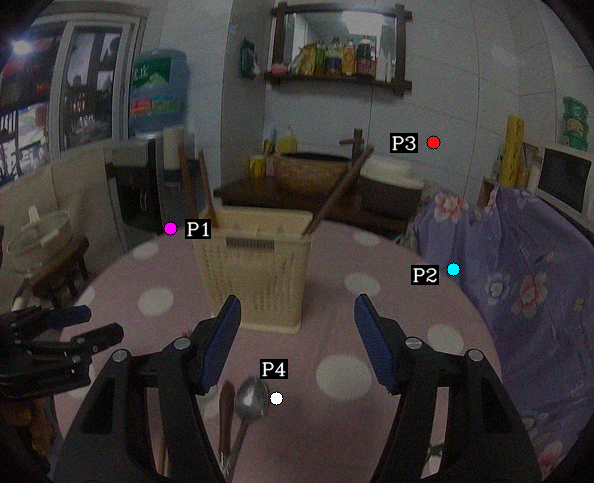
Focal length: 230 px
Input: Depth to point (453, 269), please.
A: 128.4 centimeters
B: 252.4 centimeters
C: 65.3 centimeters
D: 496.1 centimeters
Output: C
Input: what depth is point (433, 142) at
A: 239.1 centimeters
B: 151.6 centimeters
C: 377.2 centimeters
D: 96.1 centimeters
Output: D
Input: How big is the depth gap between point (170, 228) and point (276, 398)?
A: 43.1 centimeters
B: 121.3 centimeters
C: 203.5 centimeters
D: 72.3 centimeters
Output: D
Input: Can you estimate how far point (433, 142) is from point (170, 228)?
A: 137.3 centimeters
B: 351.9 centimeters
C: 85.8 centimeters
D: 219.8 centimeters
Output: A
